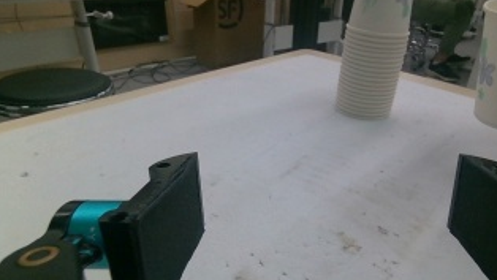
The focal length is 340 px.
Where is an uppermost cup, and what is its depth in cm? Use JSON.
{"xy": [383, 0], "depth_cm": 35.4}
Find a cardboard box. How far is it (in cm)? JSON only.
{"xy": [230, 8], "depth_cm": 238.5}
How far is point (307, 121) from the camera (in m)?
0.403
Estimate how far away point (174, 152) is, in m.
0.321
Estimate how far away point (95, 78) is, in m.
1.082
